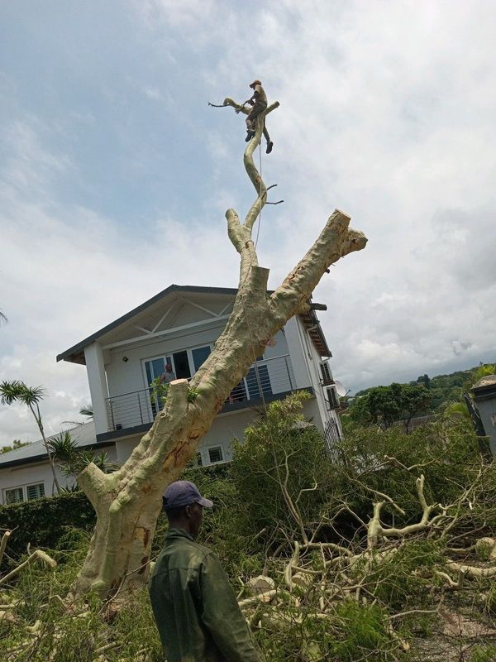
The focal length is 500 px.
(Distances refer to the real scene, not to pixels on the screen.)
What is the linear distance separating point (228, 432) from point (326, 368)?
216 inches

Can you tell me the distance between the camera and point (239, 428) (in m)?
14.7

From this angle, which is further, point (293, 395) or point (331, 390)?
point (331, 390)

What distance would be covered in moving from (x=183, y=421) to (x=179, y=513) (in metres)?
3.10

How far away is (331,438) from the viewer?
11008 millimetres

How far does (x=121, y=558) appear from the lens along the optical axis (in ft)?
17.8

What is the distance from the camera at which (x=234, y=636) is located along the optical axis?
2.36 metres

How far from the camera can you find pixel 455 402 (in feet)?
48.8

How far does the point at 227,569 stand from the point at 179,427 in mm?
1659

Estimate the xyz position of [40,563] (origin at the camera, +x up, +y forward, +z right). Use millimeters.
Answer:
(-2952, 6352, -2637)

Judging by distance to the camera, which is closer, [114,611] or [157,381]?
[114,611]

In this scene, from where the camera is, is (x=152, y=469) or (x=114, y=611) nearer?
(x=114, y=611)

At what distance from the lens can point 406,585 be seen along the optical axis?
423cm

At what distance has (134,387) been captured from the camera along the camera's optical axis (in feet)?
54.2

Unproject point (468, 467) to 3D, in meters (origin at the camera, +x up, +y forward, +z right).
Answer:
(-1.95, 7.15, 3.15)

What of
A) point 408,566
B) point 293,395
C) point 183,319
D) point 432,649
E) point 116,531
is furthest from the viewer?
point 183,319

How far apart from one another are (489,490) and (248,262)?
4490 millimetres

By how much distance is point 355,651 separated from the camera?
338cm

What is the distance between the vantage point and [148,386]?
16.3m

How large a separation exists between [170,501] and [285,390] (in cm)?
1190

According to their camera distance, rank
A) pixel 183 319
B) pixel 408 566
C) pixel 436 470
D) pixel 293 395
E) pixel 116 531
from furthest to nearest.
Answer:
pixel 183 319 > pixel 293 395 > pixel 436 470 > pixel 116 531 > pixel 408 566

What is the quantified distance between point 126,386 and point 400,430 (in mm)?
10592

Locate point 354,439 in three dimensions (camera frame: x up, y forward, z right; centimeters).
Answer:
(-173, 796, 169)
